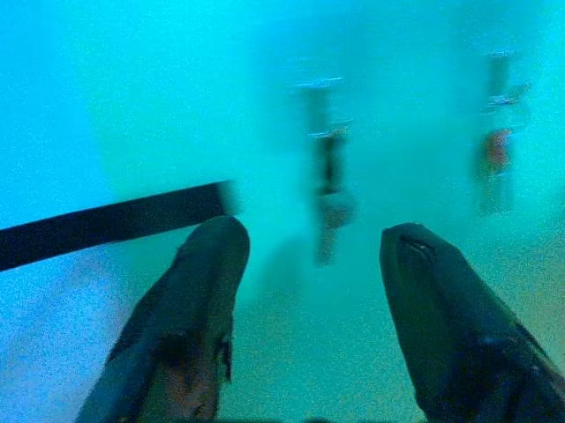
Operator: How far into the scene is the point at 123,256, counting from the camera?
[1] 12.8 in
[2] 5.4 in
[3] 3.5 in
[4] 8.3 in
Robot: 2
Operator: how far apart the point at 92,211 and the point at 317,137
[1] 8.6 in
[2] 3.5 in
[3] 5.5 in
Robot: 2
Operator: How far into the scene is the point at 189,49, counting from the camera?
[1] 3.3 in
[2] 2.3 in
[3] 4.8 in
[4] 1.6 in
Robot: 3
Operator: How far is the point at 92,211 from me, looking through this camera?
[1] 5.0 in
[2] 10.5 in
Robot: 1
Operator: What distance is the point at 485,62 from the camera at?
[1] 1.7 in
[2] 11.1 in
[3] 3.2 in
[4] 6.0 in
Robot: 4
